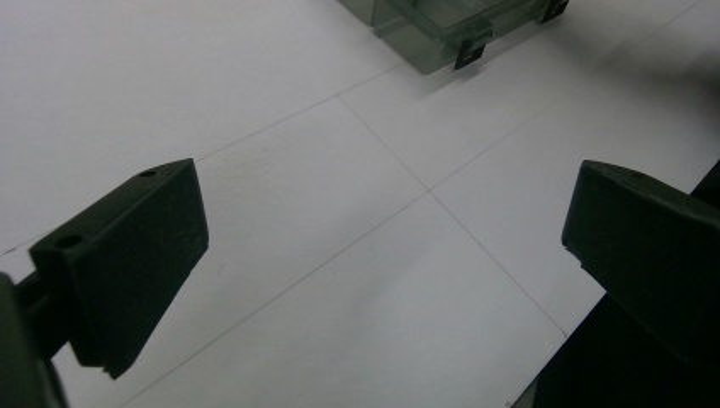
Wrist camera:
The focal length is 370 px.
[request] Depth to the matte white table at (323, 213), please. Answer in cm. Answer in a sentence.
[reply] Looking through the camera, the matte white table at (323, 213) is about 20.7 centimeters away.
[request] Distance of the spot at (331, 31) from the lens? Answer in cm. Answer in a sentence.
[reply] The z-distance from the camera to the spot at (331, 31) is 28.5 centimeters.
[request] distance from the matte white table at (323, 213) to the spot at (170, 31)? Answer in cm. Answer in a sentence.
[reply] The Euclidean distance from the matte white table at (323, 213) to the spot at (170, 31) measures 17.9 centimeters.
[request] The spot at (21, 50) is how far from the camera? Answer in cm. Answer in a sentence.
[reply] From where the picture was taken, the spot at (21, 50) is about 23.1 centimeters away.
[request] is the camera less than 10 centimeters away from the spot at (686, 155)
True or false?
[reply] false
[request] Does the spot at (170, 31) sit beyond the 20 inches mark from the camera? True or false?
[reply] false
